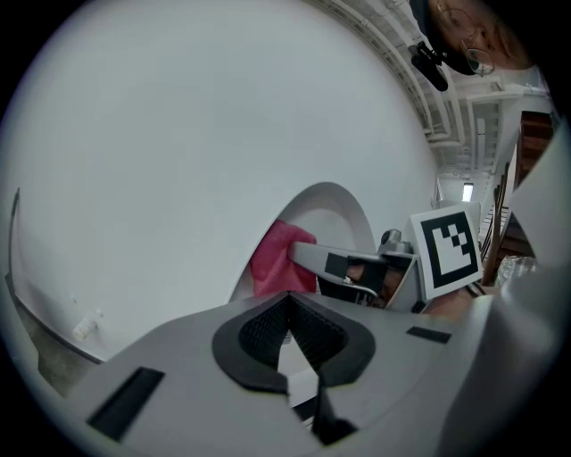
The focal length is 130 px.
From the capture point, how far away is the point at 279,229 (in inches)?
6.66

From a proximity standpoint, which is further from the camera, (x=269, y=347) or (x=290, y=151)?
(x=290, y=151)

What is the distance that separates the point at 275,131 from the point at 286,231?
22.3 cm

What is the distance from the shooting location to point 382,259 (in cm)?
9.8

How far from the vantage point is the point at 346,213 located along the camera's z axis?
0.993 ft

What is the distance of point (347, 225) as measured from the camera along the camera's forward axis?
1.029ft

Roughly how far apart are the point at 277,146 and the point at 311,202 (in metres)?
0.134

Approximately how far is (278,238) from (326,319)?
0.113 m

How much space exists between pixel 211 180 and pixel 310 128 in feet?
0.910

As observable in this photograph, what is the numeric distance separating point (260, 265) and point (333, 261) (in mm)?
89

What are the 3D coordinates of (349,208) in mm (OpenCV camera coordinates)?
(144, -45, 292)

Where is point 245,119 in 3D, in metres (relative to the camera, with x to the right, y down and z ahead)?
(-0.079, -0.210, 0.212)

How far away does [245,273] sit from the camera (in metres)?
0.181

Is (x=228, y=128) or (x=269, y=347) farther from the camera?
(x=228, y=128)

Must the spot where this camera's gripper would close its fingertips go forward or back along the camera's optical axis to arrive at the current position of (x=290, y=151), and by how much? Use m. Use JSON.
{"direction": "forward", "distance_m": 0.156}

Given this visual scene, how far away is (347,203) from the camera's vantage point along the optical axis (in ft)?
0.928

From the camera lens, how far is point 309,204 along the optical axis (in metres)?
0.248

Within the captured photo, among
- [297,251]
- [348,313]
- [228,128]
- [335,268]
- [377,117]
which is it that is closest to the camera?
[348,313]

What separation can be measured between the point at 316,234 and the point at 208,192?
20.5cm

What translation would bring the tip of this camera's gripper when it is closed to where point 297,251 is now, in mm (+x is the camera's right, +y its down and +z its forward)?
(5, -26, 47)

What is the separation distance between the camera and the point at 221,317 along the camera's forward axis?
2.43 inches

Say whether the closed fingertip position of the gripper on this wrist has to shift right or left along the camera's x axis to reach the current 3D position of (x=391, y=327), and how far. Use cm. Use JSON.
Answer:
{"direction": "right", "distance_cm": 4.3}

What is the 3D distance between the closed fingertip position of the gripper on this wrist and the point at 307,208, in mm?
166

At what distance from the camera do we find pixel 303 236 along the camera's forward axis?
0.565 ft

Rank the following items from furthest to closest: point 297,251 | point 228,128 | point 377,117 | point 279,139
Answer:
point 377,117 → point 279,139 → point 228,128 → point 297,251

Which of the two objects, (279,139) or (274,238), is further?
(279,139)

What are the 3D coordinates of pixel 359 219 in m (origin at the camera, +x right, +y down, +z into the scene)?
(0.175, -0.021, 0.303)
